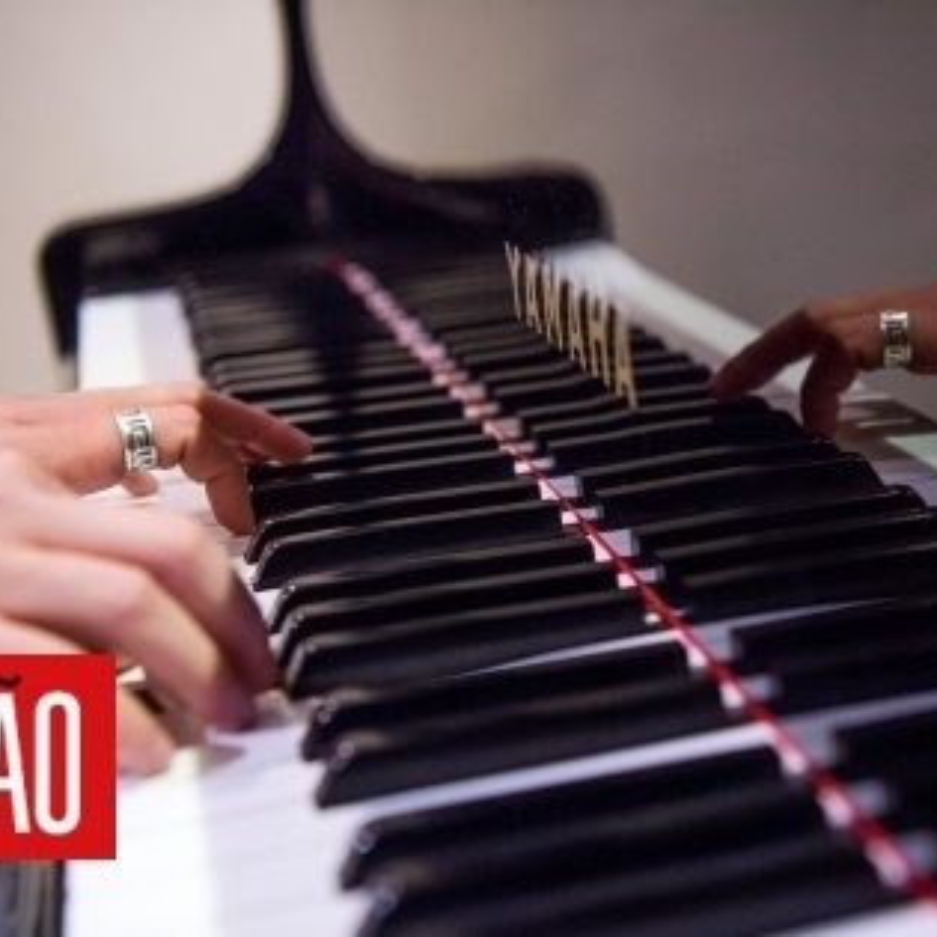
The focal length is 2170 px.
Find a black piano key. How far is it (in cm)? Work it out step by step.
Position in the image: (593, 843)
Edges: (373, 884), (813, 801)
Size in the image = √((813 - 373)² + (884 - 801)²) = 448 px
True size ≈ 9.0 cm
Depth = focal length × true size / size in the image = 2170 × 9.0 / 448 = 43.6 cm
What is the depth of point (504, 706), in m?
0.493
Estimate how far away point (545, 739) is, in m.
0.483
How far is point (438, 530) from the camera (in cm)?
60.4
